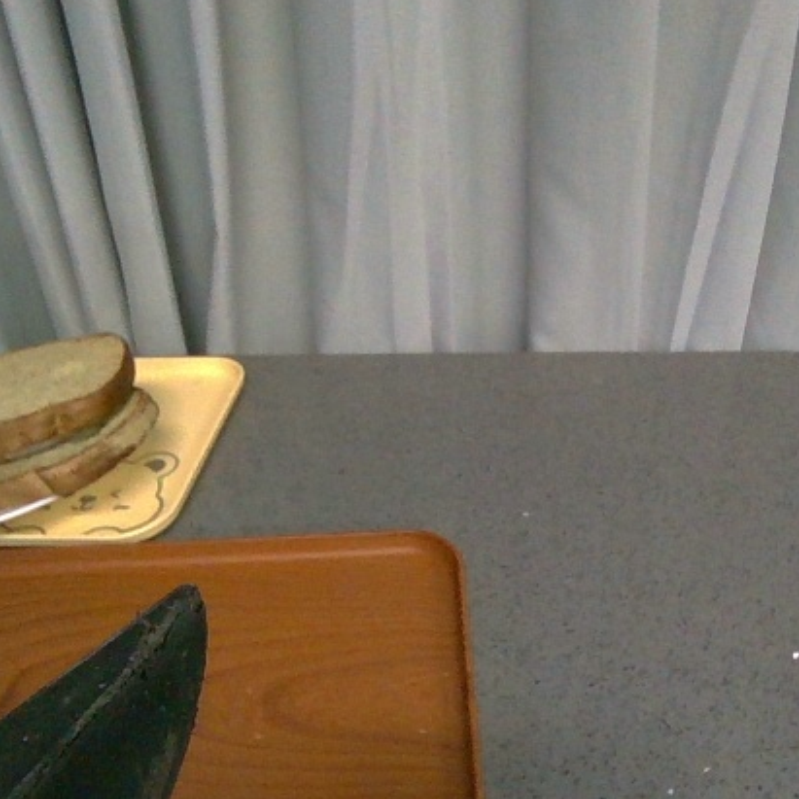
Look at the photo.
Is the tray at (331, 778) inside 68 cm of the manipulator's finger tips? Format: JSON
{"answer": true}
